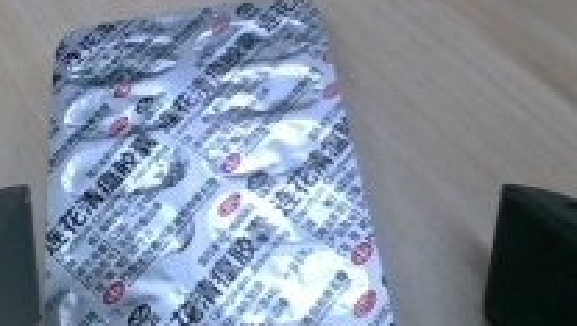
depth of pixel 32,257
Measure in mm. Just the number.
87
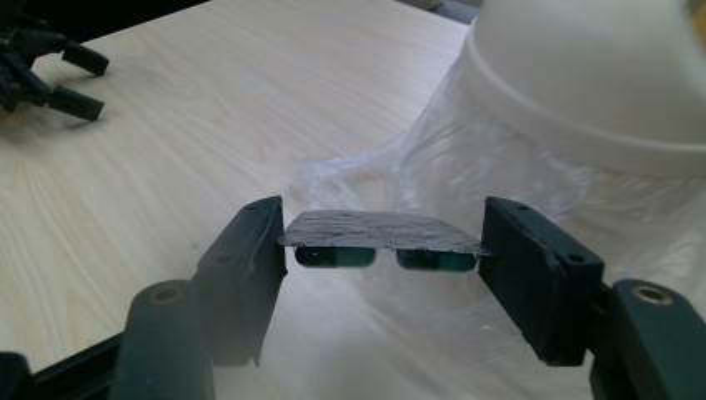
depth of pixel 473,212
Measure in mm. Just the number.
176
